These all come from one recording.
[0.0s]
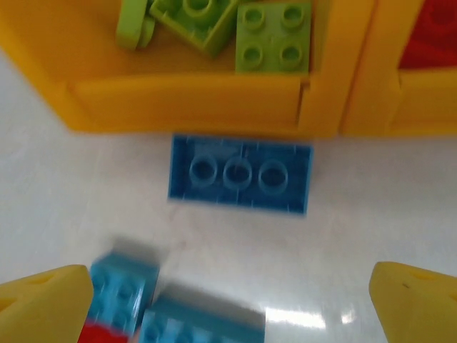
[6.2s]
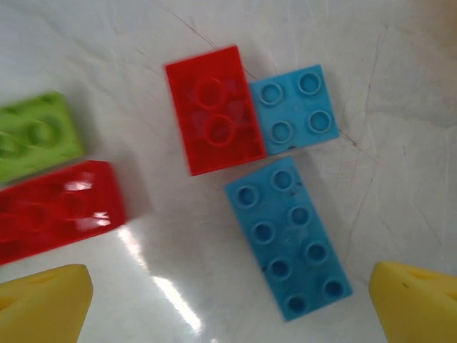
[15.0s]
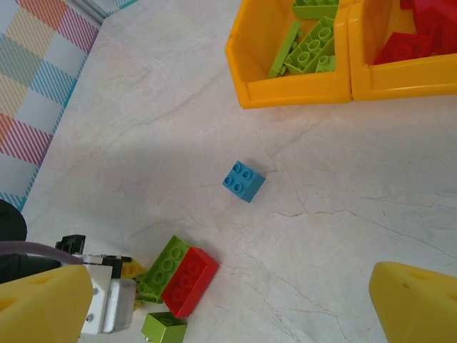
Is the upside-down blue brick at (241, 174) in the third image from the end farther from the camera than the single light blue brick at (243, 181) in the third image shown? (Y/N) N
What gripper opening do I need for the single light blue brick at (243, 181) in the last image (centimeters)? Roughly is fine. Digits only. 4
